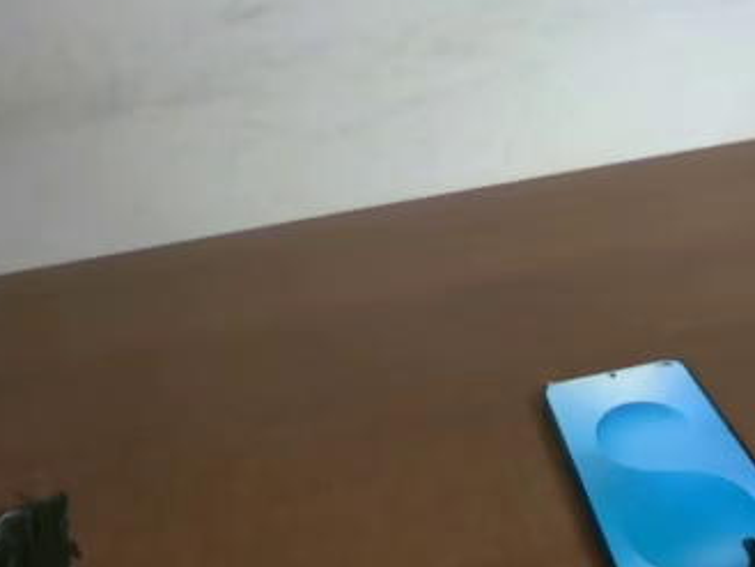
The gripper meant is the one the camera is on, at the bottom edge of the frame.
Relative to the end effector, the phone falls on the right.
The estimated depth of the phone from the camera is 307 mm.
